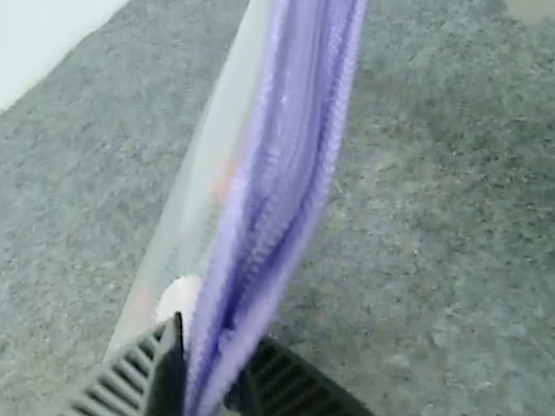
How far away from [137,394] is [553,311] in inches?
8.93

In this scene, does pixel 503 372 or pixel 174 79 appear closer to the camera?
pixel 503 372

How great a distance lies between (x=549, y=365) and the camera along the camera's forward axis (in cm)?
25.5

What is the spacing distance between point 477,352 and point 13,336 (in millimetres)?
249

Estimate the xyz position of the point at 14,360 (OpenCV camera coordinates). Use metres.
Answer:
(-0.147, 0.085, 0.316)

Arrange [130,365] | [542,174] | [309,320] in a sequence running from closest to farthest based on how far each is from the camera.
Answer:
[130,365]
[309,320]
[542,174]

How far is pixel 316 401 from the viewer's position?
100mm

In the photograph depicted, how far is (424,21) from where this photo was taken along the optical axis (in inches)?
16.88

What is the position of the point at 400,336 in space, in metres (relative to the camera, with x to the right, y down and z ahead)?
(0.058, 0.060, 0.278)

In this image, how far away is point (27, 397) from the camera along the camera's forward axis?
0.982ft

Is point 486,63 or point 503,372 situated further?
point 486,63

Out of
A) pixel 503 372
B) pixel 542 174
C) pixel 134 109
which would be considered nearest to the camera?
pixel 503 372

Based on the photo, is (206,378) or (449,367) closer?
(206,378)

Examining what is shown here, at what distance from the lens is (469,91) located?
37.3 cm

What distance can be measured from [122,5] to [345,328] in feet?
1.322

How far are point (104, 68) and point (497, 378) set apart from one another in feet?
1.254

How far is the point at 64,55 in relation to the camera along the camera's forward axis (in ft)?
1.701

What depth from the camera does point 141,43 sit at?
50.0cm

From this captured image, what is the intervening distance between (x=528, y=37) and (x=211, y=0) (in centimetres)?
25.9

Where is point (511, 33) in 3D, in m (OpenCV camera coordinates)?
(0.150, -0.112, 0.400)

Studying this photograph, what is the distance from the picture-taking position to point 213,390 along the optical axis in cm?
11.7

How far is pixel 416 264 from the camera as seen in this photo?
11.86 inches

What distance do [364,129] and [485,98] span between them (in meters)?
0.072
